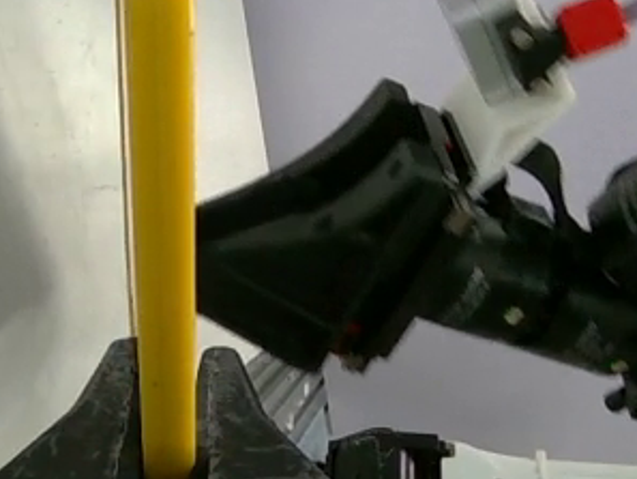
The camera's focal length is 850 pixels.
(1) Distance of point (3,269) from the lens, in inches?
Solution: 14.3 in
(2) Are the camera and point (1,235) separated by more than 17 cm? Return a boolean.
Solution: true
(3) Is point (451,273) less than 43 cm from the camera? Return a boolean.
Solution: true
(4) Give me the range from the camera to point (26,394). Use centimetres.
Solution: 36.8 cm
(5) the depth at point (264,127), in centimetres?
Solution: 85.5 cm
